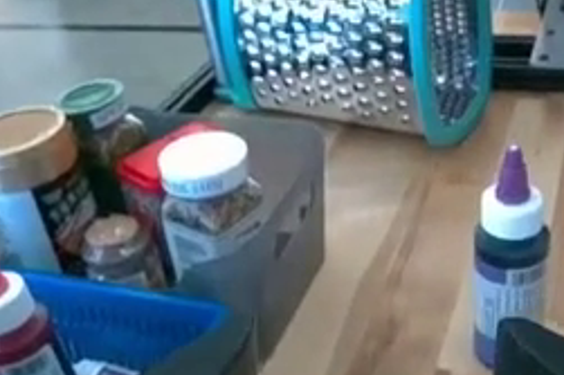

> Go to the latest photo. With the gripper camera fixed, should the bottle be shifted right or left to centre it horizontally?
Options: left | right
left
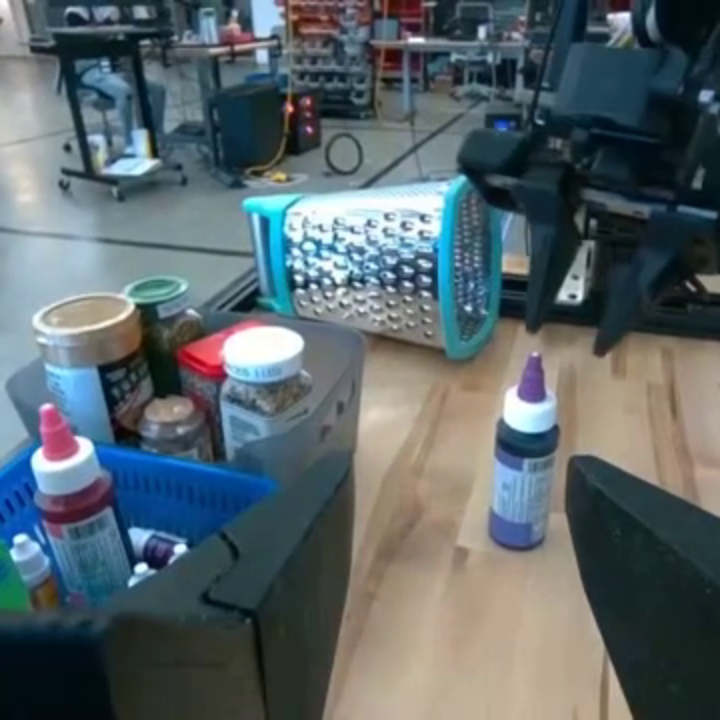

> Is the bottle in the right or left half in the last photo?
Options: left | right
right
